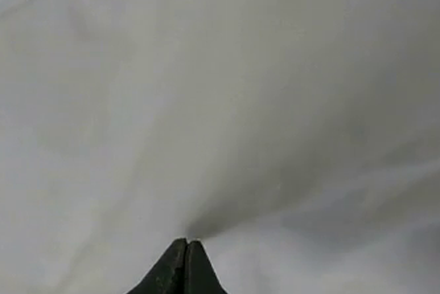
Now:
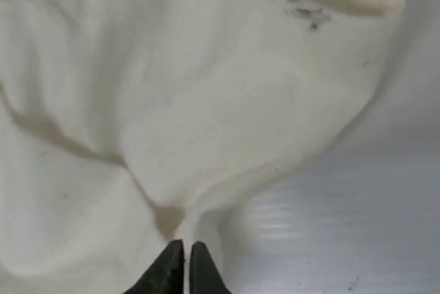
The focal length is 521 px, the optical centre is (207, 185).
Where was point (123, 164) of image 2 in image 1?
out of view
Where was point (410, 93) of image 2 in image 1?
out of view
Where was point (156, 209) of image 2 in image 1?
out of view
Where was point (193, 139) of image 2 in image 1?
out of view
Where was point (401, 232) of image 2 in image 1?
out of view
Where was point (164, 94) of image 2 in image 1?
out of view
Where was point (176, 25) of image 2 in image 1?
out of view
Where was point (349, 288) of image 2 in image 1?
out of view
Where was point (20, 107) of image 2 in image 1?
out of view
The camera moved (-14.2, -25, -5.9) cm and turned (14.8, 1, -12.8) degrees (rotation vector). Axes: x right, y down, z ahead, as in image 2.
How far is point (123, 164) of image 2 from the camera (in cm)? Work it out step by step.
Match in image 1: out of view, so can't triangulate
Depth ≈ 19.9 cm
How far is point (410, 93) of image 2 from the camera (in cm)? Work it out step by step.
Match in image 1: out of view, so can't triangulate
Depth ≈ 15.8 cm
